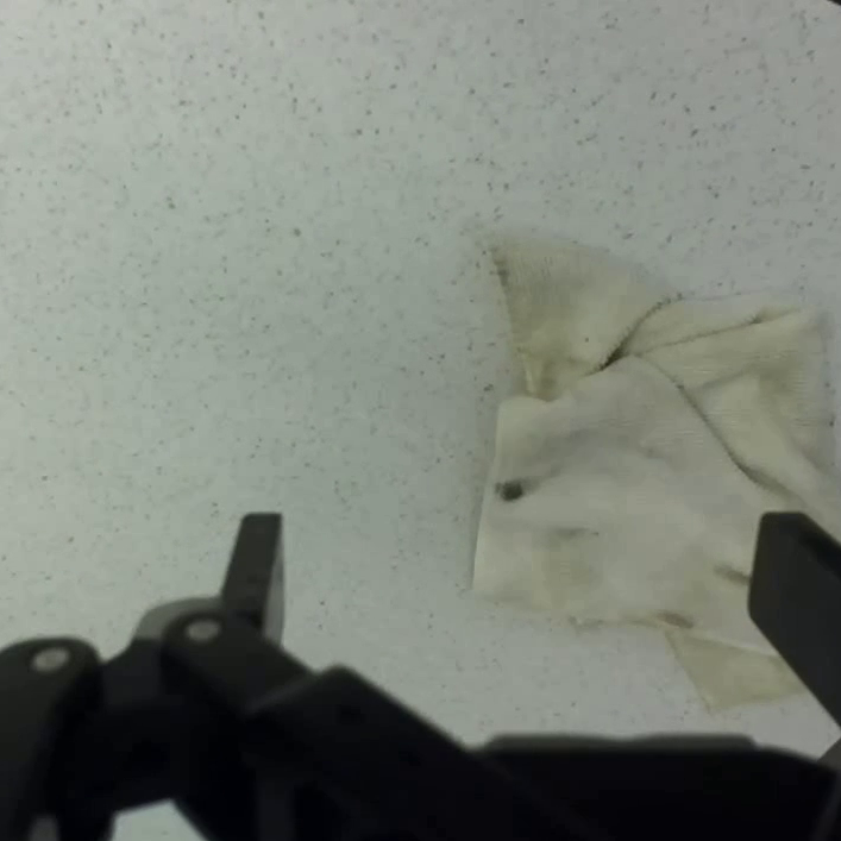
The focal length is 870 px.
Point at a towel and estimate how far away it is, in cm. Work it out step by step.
Pixel: (614, 476)
Endpoints: (491, 464), (838, 478)
Apparent size = √((838 - 491)² + (478 - 464)²) = 347 px
Physical size ≈ 14.3 cm
Depth = focal length × physical size / apparent size = 870 × 14.3 / 347 = 35.9 cm
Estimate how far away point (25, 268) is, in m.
0.352
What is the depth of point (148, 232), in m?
0.342
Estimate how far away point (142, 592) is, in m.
0.428
